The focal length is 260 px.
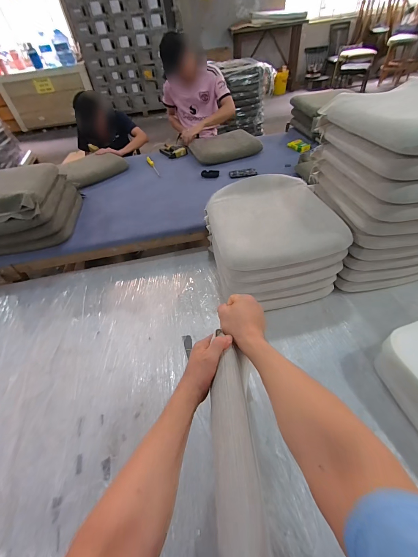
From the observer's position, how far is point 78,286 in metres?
1.22

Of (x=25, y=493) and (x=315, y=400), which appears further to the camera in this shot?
(x=25, y=493)

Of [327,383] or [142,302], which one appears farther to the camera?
[142,302]

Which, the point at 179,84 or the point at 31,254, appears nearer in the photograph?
the point at 31,254

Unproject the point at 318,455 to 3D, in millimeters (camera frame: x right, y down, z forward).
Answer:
(128, 207, 296)

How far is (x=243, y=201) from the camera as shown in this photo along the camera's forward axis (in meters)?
1.03

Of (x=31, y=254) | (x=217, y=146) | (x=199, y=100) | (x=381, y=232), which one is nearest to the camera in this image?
(x=381, y=232)

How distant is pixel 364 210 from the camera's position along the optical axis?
808 millimetres

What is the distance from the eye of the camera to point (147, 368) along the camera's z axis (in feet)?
3.04

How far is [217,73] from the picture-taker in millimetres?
1785

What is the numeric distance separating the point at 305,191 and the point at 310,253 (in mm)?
368

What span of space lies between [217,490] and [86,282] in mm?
1108

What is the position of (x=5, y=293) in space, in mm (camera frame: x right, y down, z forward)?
(-996, 75, 1264)

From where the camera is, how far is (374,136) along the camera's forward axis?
2.255ft

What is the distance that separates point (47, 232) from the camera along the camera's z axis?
1165 mm

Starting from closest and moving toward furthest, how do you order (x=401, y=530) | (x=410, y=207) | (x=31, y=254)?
(x=401, y=530) → (x=410, y=207) → (x=31, y=254)

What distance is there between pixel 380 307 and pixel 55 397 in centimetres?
122.0

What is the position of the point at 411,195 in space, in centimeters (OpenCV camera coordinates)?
(53.4, -22.0, 67.2)

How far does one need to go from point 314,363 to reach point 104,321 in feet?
2.75

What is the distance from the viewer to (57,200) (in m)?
1.21

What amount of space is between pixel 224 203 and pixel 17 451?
1.06 meters

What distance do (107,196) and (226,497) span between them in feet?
5.03

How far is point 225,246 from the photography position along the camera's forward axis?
862mm
